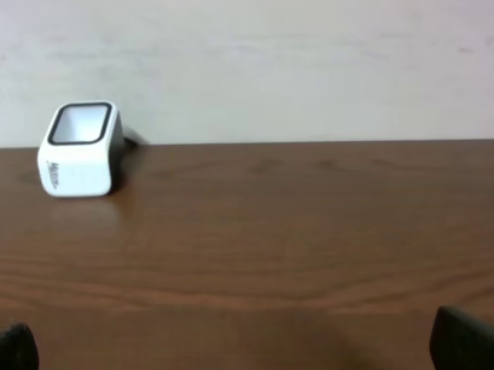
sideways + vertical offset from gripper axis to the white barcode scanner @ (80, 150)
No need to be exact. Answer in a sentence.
The sideways and vertical offset from the gripper's axis to the white barcode scanner @ (80, 150) is 17cm left and 6cm down.

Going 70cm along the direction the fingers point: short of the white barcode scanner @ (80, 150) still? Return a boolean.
False

